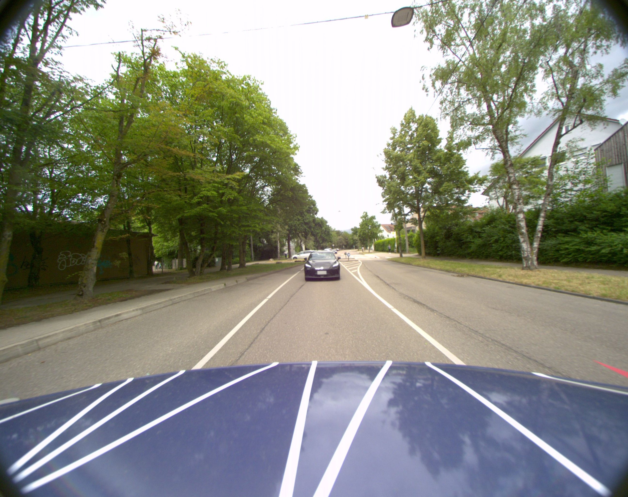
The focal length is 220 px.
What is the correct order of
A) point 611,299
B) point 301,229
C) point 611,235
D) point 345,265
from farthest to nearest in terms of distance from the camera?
point 301,229 > point 345,265 > point 611,235 > point 611,299

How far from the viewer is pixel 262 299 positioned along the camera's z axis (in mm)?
7670

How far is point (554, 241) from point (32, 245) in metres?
26.9

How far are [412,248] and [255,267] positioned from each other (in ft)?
77.4

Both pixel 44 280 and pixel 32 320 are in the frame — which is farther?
pixel 44 280

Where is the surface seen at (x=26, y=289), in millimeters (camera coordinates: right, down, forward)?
(-14129, 1877, 10804)

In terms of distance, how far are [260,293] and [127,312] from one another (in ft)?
13.2

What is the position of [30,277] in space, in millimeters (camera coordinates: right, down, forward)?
(-14367, 1350, 11141)

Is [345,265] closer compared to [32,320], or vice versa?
[32,320]

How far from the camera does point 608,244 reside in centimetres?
913

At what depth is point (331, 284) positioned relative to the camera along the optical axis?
10401 mm

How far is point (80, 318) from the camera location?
235 inches

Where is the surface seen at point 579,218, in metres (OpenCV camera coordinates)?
(12.58, -1.54, 10.50)

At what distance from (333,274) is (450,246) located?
51.1ft

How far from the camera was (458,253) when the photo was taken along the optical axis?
19.7 metres

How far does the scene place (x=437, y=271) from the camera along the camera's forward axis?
44.7 feet

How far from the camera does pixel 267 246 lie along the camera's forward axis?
47.0 metres

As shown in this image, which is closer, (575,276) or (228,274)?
(575,276)

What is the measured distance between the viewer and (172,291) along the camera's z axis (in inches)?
409

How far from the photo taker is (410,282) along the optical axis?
1001 centimetres

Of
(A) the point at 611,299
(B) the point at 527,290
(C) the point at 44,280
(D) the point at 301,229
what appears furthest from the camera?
(D) the point at 301,229

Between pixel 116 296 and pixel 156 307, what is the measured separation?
4661mm

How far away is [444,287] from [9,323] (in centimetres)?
1324
